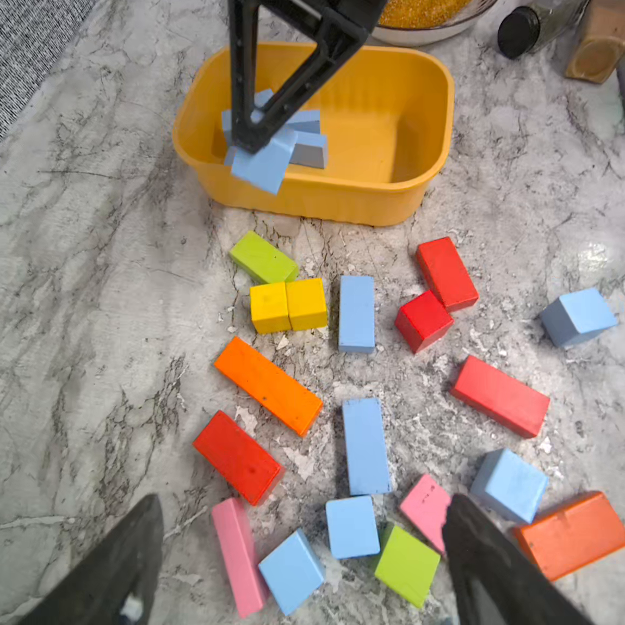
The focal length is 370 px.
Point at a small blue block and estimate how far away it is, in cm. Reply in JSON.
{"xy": [294, 571], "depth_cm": 21.5}
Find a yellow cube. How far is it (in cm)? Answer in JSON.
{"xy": [308, 310], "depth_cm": 28.1}
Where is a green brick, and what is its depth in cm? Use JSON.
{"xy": [268, 265], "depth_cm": 31.5}
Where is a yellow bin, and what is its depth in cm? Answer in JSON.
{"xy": [384, 102], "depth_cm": 38.2}
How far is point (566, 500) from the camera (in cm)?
24.1
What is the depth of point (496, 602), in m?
0.062
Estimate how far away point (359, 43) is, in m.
0.159
